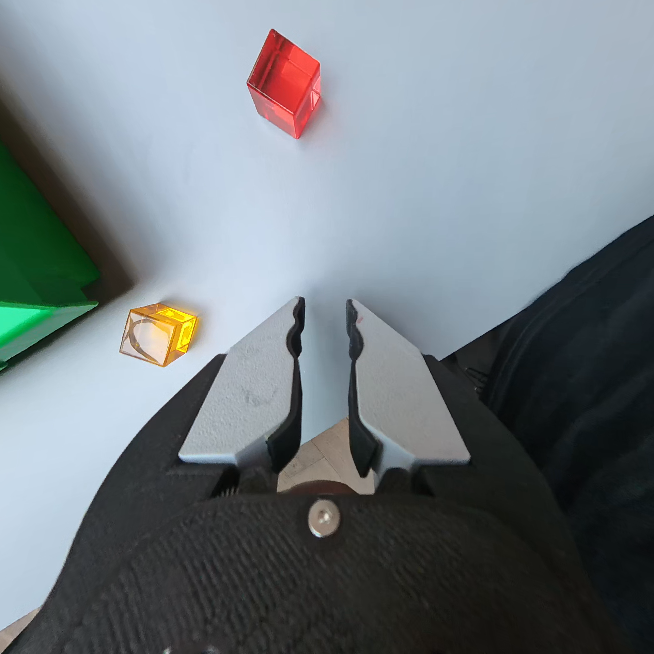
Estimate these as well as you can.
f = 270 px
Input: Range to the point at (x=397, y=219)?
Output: Roughly 15.6 centimeters.
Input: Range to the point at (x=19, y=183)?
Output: Roughly 13.6 centimeters.
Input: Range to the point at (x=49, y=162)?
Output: Roughly 14.6 centimeters.
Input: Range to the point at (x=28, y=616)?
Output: Roughly 44.2 centimeters.
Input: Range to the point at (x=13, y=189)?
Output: Roughly 12.9 centimeters.
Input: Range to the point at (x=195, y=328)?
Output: Roughly 16.7 centimeters.
